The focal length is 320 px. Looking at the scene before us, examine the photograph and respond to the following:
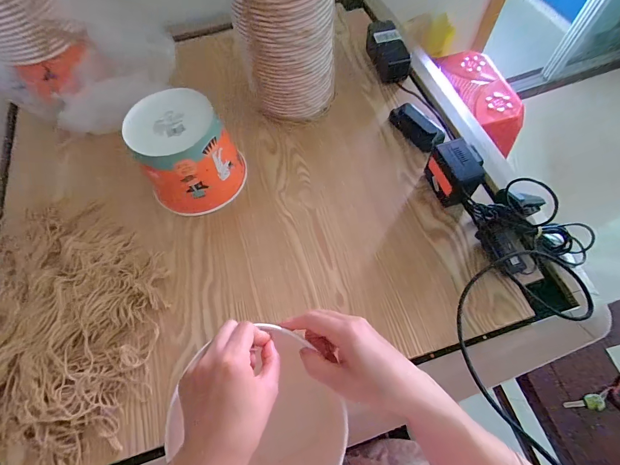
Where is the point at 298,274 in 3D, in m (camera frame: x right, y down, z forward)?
(-0.018, 0.064, 0.490)

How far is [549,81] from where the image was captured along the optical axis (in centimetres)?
184.0

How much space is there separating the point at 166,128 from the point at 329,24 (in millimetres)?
302

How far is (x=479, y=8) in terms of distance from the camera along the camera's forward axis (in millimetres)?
1185

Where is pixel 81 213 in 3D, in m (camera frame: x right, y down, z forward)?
(-0.389, -0.032, 0.551)

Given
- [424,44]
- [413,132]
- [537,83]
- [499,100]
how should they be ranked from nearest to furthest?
[413,132], [499,100], [424,44], [537,83]

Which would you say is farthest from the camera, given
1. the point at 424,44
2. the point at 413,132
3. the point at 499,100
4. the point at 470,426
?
the point at 424,44

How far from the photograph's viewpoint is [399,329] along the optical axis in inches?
17.75

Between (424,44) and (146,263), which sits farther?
(424,44)

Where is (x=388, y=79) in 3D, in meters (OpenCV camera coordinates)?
(0.161, -0.312, 0.663)

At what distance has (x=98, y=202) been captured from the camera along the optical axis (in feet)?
1.873

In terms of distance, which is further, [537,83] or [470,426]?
[537,83]

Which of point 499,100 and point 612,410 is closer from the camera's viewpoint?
point 612,410

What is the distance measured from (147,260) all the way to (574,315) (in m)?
0.613

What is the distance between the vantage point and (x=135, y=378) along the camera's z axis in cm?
42.9

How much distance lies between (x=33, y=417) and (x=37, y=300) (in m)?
0.138

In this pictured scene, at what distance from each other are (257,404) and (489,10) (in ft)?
4.930

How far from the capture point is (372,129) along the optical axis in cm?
61.6

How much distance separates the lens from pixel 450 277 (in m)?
0.476

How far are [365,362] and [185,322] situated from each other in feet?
0.956

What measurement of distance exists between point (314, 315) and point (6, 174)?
673 mm

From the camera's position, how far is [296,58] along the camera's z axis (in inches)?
20.75

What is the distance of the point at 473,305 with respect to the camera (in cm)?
45.0
